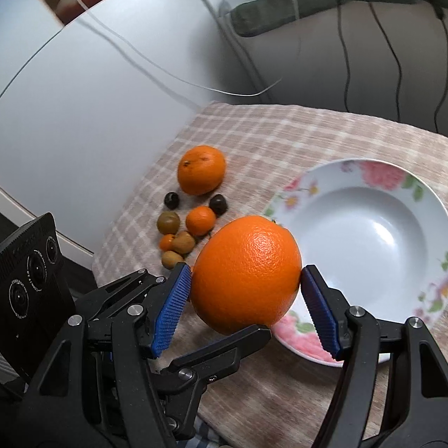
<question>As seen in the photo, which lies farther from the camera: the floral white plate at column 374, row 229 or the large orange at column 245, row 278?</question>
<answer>floral white plate</answer>
